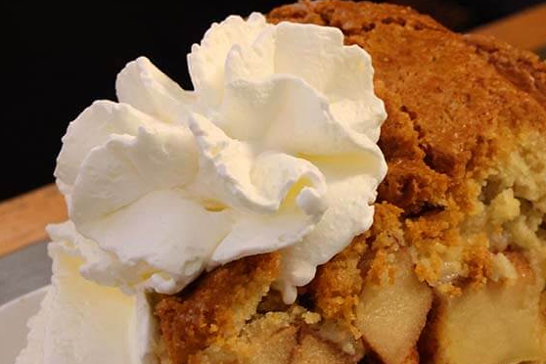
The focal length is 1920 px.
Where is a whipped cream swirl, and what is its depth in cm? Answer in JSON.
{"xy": [227, 160], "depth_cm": 41.7}
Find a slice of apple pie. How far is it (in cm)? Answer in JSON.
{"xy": [398, 285], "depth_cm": 43.7}
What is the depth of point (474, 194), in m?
0.45
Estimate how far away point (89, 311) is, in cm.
43.3
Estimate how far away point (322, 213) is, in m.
0.41
